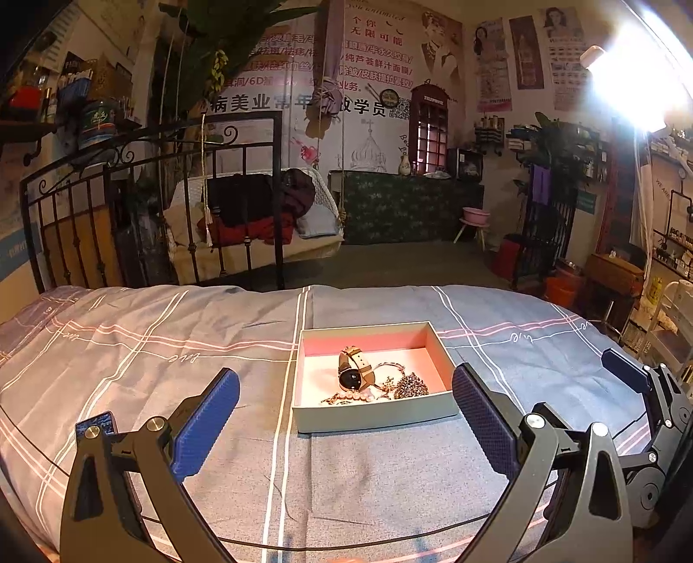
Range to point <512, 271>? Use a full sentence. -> Point <512, 271> is at a depth of 1.90 m.
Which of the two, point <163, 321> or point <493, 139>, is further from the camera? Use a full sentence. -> Between point <493, 139> and point <163, 321>, the one that lies farther from the camera is point <493, 139>.
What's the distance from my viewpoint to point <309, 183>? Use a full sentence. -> As far as I can tell, point <309, 183> is 1.85 m from the camera.
